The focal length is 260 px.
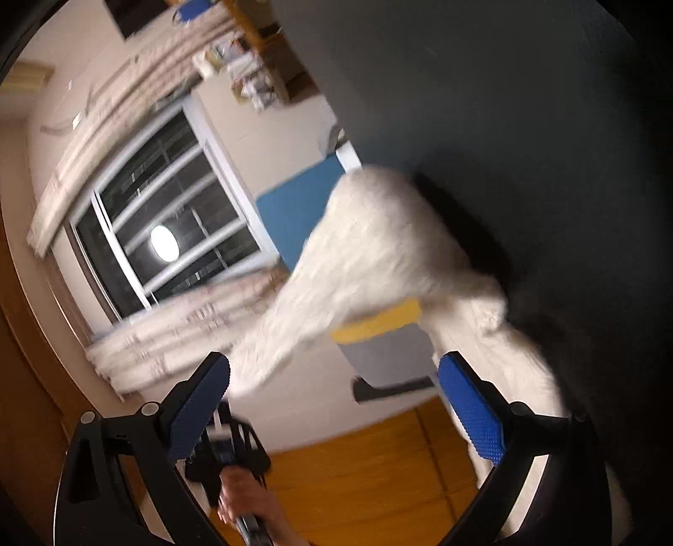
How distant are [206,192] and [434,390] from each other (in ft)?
6.601

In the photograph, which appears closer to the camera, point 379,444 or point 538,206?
point 538,206

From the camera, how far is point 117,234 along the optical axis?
1.328 meters

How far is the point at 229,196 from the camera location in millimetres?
1295

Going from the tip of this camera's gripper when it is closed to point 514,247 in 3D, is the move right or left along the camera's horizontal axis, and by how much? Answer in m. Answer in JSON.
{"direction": "right", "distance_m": 0.090}

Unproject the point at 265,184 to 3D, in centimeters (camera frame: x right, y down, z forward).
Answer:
(-34.5, -49.1, 121.5)

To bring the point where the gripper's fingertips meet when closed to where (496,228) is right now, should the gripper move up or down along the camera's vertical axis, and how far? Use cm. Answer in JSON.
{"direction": "up", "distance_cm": 6.5}

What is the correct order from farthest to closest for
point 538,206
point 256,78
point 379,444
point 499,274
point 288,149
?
1. point 379,444
2. point 288,149
3. point 256,78
4. point 499,274
5. point 538,206

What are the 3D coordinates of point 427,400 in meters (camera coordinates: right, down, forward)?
(0.707, 0.894, 1.691)

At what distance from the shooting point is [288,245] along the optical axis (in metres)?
1.078

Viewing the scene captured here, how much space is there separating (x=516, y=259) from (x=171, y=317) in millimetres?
1505

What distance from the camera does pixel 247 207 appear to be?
50.81 inches

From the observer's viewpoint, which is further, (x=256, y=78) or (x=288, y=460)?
(x=288, y=460)

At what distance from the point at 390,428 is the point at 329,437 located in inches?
20.54

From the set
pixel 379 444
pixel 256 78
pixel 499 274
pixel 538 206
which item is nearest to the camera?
pixel 538 206

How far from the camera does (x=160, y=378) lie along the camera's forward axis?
138.6 centimetres

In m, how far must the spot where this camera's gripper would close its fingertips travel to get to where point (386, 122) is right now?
0.178

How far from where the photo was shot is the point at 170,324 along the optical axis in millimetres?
1228

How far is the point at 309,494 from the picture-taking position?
4.467ft

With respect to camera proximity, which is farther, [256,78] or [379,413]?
[379,413]

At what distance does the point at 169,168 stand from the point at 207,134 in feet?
1.050

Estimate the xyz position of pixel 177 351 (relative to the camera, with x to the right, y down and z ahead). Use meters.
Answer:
(-0.970, 0.440, 1.353)

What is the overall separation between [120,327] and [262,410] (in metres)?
1.187

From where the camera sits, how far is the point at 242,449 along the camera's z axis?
28.9cm

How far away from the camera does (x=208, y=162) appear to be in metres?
1.222

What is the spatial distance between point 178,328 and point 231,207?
2.474ft

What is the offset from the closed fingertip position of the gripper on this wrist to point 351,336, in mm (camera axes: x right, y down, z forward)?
(83, 222, 1063)
